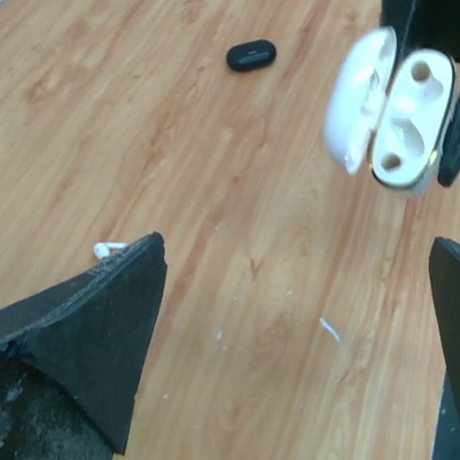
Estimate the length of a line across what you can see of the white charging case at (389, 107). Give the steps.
Actual size ≈ 4.1 cm
Edges: (333, 93), (447, 122)
Size in the image = √((447 − 333)² + (122 − 93)²) = 118 px
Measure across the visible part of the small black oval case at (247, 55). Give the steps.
Actual size ≈ 6.4 cm
Edges: (227, 61), (275, 49)
Size in the image = √((275 − 227)² + (61 − 49)²) = 49 px
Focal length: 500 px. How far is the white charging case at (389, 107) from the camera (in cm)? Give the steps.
Depth = focal length × actual size ÷ size in the image = 500 × 4.1 ÷ 118 = 17.4 cm
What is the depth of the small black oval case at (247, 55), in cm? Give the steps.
Depth = focal length × actual size ÷ size in the image = 500 × 6.4 ÷ 49 = 65.3 cm
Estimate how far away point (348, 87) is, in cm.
17.2
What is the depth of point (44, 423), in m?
0.079
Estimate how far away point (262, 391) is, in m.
0.444
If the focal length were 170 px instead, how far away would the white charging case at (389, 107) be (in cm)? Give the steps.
Depth = focal length × actual size ÷ size in the image = 170 × 4.1 ÷ 118 = 5.9 cm
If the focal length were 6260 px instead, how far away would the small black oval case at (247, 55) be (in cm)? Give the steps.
Depth = focal length × actual size ÷ size in the image = 6260 × 6.4 ÷ 49 = 817.6 cm
